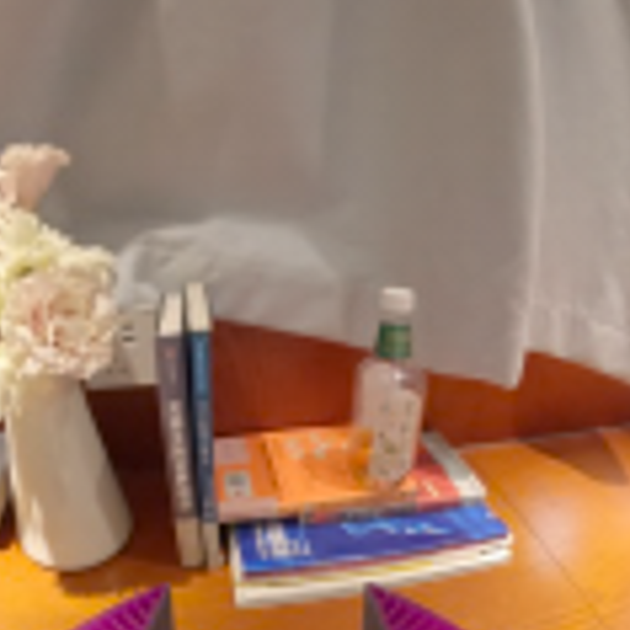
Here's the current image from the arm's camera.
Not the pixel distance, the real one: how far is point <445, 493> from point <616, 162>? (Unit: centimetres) Looks like 48.2 centimetres.
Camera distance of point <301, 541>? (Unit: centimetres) 40.8 centimetres from the camera.
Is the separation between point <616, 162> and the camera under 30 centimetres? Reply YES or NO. NO
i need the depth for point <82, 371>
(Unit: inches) I'd estimate 11.1 inches.
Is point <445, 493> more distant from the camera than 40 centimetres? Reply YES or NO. YES
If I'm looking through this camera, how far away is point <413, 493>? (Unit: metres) 0.464 metres or so.
